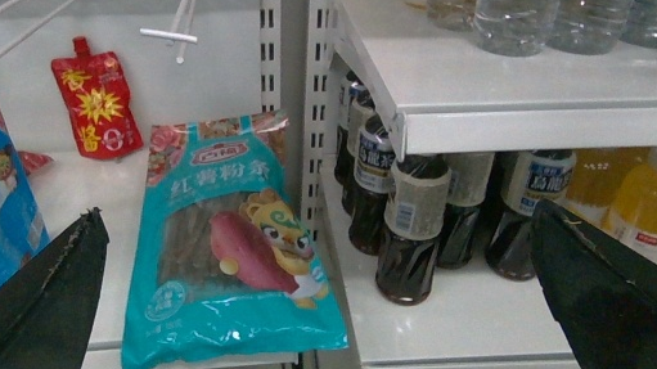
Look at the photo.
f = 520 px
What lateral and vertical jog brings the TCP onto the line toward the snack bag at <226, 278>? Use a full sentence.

In the plane perpendicular to the gripper's axis, the tool must move to align with the snack bag at <226, 278> by 4.6cm left and 31.6cm down.

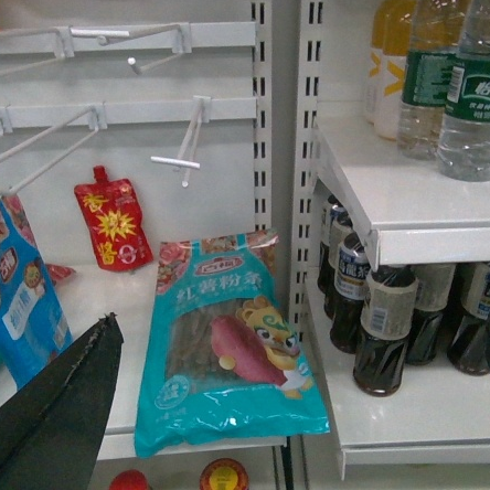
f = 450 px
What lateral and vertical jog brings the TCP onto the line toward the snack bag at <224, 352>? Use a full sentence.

In the plane perpendicular to the gripper's axis, the tool must move to align with the snack bag at <224, 352> by 4.8cm left and 31.2cm down.

